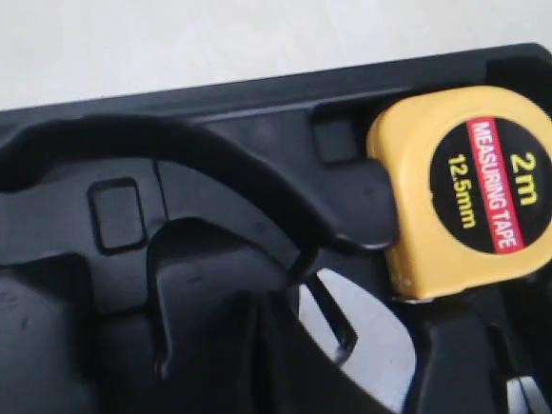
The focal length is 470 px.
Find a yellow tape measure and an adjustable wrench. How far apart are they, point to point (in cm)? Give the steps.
Yellow tape measure: at (466, 190), depth ~ 12.5 cm
Adjustable wrench: at (371, 347), depth ~ 11.4 cm
Difference in the image plane ~ 4.7 cm
Depth difference = 12.5 - 11.4 = 1.1 cm
Distance = sqrt(difference in the image plane**2 + depth difference**2) = sqrt(4.7**2 + 1.1**2) = 4.8 cm
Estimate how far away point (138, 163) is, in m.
0.13
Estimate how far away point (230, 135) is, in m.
0.12
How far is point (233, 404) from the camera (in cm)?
6.7
